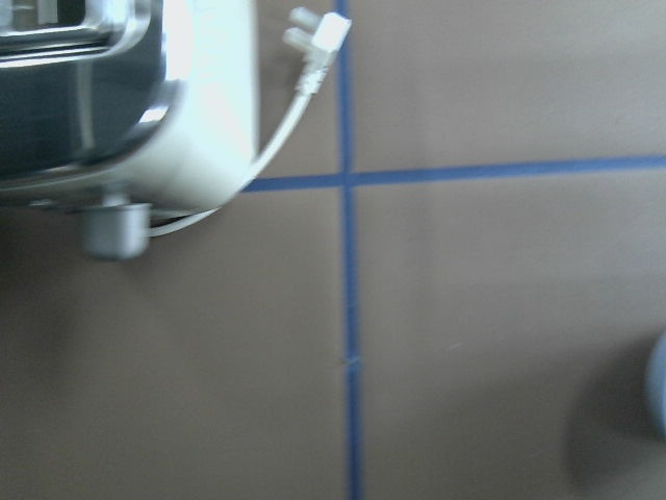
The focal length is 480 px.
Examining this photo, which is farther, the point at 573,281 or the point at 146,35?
the point at 573,281

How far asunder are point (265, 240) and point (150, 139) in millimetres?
177

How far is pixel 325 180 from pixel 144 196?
152mm

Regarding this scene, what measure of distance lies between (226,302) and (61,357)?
5.13 inches

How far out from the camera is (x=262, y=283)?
361mm

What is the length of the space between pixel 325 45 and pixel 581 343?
0.924 ft

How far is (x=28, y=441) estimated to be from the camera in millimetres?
360

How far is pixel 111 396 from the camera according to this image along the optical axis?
36.0cm

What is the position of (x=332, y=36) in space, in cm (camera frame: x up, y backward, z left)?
(15.0, -33.7, 0.1)

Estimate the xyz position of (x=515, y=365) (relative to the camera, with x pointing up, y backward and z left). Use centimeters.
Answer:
(-8.2, -35.5, -13.4)

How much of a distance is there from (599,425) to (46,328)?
1.366ft

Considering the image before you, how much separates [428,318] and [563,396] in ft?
0.373

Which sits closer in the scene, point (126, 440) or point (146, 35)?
point (146, 35)

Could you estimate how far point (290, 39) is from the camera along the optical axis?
0.352 meters

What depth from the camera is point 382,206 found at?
360 millimetres

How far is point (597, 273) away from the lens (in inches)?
14.00

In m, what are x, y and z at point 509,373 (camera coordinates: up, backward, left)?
(-0.088, -0.355, -0.129)

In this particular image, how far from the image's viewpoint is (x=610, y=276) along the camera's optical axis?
35.6cm

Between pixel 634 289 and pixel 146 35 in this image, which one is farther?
pixel 634 289

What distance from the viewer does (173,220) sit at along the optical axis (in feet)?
1.173

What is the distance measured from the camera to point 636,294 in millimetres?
355
